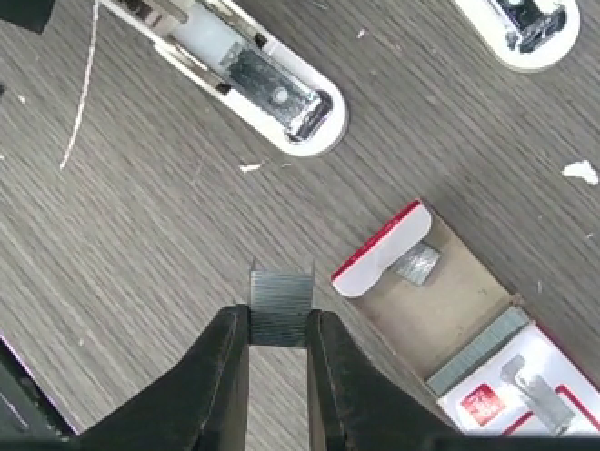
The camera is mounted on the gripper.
Given 9 cm, is the red-and-white staple box seen at (490,350) nearer the camera than that? Write 1 for yes and 0 for no. 0
State how much farther from the camera the point at (415,160) is than the point at (262,319). Report lengths in centimetres. 8.8
Quick check: how far is the red-and-white staple box seen at (490,350) from the point at (84,51)? Report lengths in centimetres. 17.5
The point at (597,391) nearer to the lens than the point at (86,91)? Write 1 for yes and 0 for no. 1
Please report the distance between the lens and the point at (233,180). Report lengths in centimetres. 24.7
Is the point at (84,51) in excess of 50 cm from the lens? Write 1 for yes and 0 for no. 0
I'd like the distance from the camera to the point at (150,91). Report lengths in centimetres. 25.4
